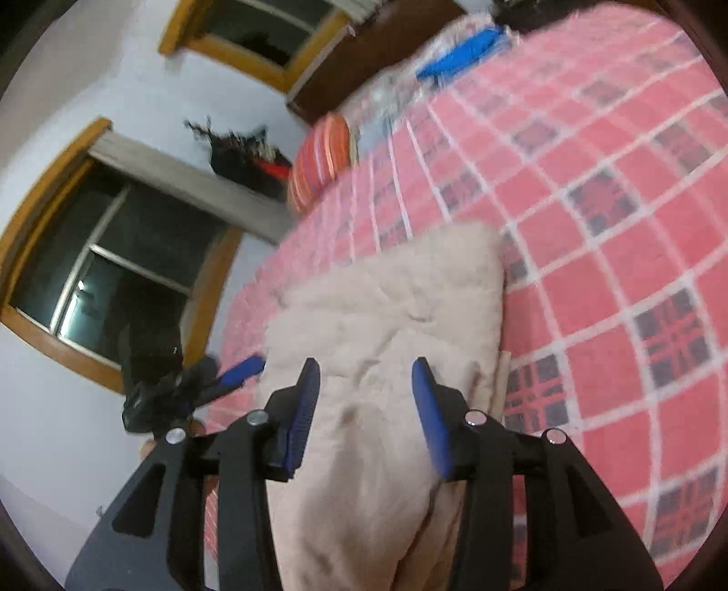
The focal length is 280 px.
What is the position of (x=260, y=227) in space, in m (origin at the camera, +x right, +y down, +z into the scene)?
(-0.793, -0.543, 1.967)

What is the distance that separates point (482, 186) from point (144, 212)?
227.0 centimetres

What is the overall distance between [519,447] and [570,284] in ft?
0.402

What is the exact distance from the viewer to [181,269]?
164.9 cm

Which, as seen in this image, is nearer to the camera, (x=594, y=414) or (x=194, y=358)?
(x=594, y=414)

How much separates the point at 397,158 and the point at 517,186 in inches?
9.34

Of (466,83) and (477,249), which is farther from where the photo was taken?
(466,83)

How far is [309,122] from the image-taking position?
2.219 meters

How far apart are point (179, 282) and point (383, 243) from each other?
1832 millimetres

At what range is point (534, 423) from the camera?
0.420ft

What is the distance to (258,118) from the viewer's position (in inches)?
86.65

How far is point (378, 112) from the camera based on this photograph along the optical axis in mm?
1532

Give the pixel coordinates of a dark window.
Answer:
(113, 282)

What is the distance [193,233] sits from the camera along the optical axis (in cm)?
177.0

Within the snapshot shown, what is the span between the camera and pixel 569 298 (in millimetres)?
138

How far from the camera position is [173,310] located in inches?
60.93

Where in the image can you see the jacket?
[401, 309]

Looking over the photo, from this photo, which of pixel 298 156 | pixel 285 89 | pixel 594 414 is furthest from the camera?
pixel 285 89

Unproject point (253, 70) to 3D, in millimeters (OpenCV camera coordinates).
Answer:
(-1052, -2131, 1796)
